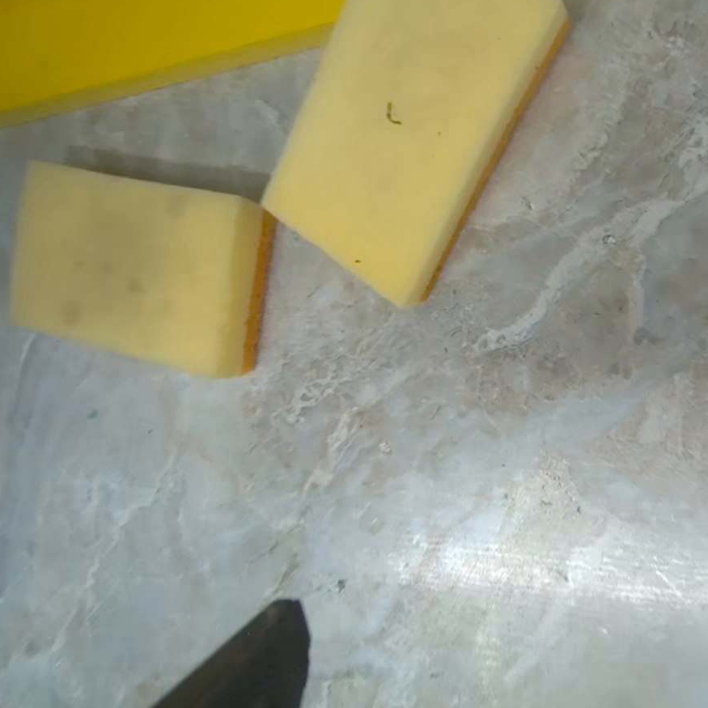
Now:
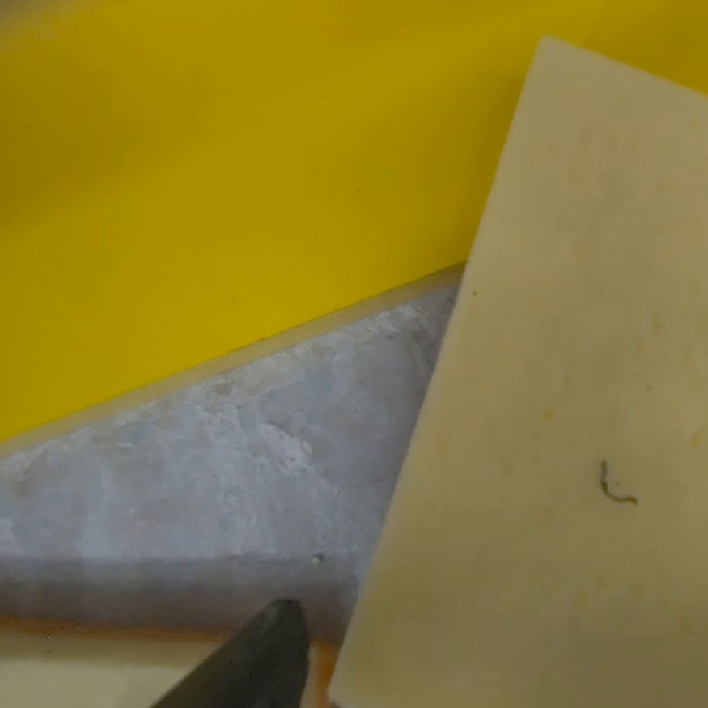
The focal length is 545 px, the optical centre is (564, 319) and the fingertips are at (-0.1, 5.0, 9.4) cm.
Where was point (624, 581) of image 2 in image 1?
[391, 162]
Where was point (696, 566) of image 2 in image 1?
[422, 159]
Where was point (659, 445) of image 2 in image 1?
[413, 99]
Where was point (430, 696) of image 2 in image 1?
[303, 209]
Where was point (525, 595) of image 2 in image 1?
[349, 164]
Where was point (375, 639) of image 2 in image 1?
[282, 178]
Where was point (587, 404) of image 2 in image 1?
[386, 76]
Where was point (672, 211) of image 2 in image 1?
out of view
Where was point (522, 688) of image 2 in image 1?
[342, 209]
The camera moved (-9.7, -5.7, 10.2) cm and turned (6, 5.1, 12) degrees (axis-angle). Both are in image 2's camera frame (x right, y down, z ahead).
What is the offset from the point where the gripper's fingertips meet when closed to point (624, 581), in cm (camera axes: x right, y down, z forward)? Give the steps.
Same point in image 1: (391, 162)
Lens distortion: small, but non-square pixels can throw off triangulation
Depth: about 9.1 cm
Right of the camera: about 1.0 cm
Down from the camera: about 4.1 cm
From the fingertips = (right, down, depth) - fingertips = (1.0, 4.1, 9.1) - (-0.1, 5.0, 9.4) = (1.1, -0.9, -0.3) cm
Between the fingers? maybe
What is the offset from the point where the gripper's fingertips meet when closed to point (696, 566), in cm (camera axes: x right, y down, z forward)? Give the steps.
Same point in image 1: (422, 159)
Lens distortion: small
Corrected for the turn = (422, 159) rotated by (-6, -5.1, -12) degrees = (348, 253)
Shift in x = 348 - 696 = -348 px
Pixels from centre = 348 - 564 = -216 px
Depth = (focal length * move right - pixels from centre * move ahead) / shift = (545 * (-9.7) - (-216) * 10.2) / (-348) = (-5286.5 - (-2203.2)) / (-348) = -3083.3 / (-348) = 8.9 cm
Right of the camera: about 2.2 cm
Down from the camera: about 3.8 cm
From the fingertips = (right, down, depth) - fingertips = (2.2, 3.8, 8.9) - (-0.1, 5.0, 9.4) = (2.3, -1.2, -0.5) cm
Between the fingers? maybe
